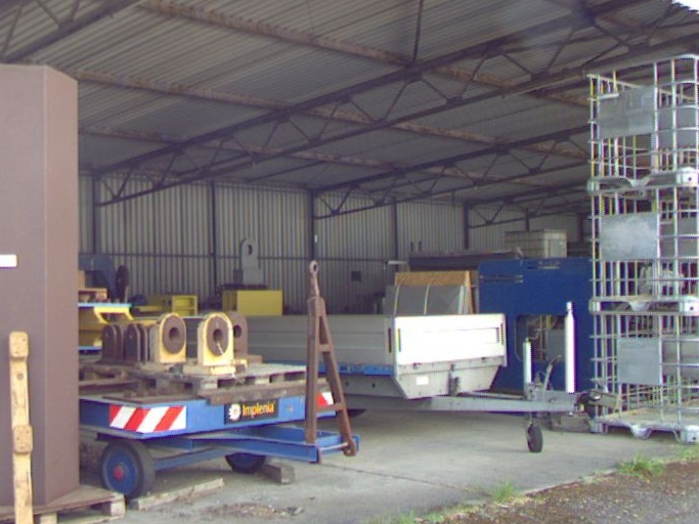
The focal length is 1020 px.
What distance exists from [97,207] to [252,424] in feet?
52.2

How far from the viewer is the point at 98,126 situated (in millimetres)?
18911

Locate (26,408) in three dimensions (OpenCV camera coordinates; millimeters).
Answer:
(-1803, 803, 5509)

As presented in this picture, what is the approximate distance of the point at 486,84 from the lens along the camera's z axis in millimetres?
19867

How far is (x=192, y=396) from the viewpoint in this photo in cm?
656

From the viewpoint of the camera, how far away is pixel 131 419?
6.29 m

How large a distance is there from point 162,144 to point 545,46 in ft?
25.9

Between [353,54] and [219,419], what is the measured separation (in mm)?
11034

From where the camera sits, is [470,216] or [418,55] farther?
[470,216]

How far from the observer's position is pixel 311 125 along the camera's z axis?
842 inches

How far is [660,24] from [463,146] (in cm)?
1117

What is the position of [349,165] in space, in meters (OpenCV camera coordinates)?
(-0.07, -2.35, 26.57)

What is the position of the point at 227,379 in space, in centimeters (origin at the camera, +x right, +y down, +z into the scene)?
(-88, 82, 740)

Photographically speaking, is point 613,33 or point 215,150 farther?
point 215,150

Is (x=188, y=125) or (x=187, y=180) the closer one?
(x=188, y=125)

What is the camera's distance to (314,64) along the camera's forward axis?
17.1 meters

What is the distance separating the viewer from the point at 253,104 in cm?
1912

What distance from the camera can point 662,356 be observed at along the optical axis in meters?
12.2

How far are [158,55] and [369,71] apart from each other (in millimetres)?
4084

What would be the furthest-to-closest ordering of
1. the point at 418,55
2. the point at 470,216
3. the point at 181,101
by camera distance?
1. the point at 470,216
2. the point at 181,101
3. the point at 418,55

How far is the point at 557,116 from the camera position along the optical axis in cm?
2362

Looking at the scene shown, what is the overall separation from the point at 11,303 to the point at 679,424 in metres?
6.81

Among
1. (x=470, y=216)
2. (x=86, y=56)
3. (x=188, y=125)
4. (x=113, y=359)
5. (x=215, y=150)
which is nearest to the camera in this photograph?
(x=113, y=359)
